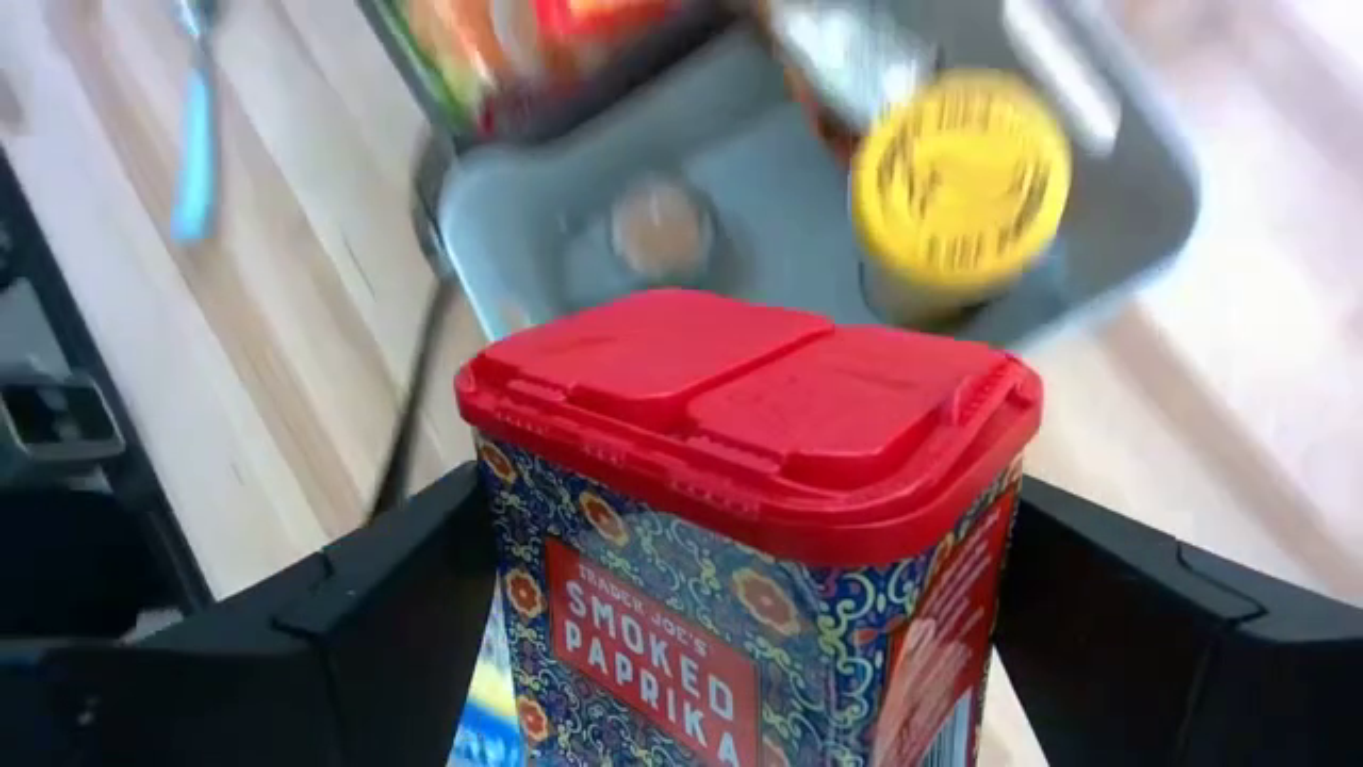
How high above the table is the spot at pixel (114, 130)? 0.0 centimetres
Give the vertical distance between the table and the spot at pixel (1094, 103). 6.4 centimetres
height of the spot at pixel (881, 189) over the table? 10.9 centimetres
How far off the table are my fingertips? 16.7 centimetres
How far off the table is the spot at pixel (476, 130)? 7.6 centimetres
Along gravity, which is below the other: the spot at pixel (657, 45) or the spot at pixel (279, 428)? the spot at pixel (279, 428)
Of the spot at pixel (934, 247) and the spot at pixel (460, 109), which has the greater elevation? the spot at pixel (934, 247)
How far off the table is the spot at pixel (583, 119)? 6.4 centimetres
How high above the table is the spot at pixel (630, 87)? 6.4 centimetres
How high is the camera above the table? 27.7 centimetres
